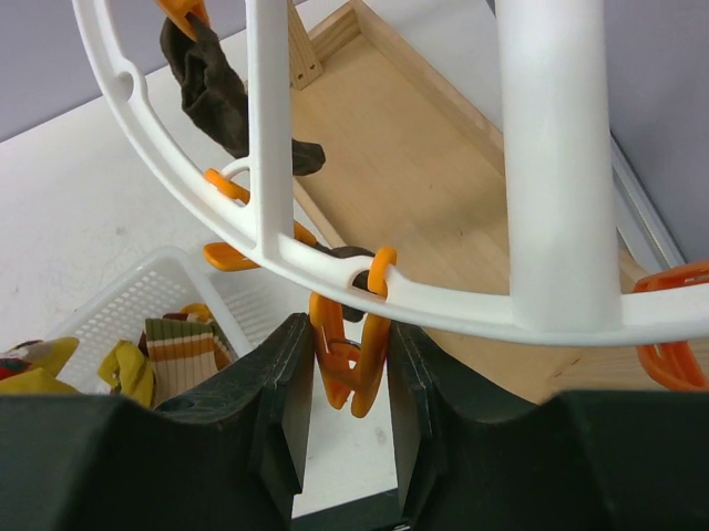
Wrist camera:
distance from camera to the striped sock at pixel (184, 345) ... 50.6 cm
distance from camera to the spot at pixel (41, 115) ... 75.0 cm
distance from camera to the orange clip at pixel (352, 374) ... 13.8 cm
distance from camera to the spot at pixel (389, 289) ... 10.9 cm
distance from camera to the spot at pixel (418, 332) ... 11.8 cm
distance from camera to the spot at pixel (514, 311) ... 9.4 cm
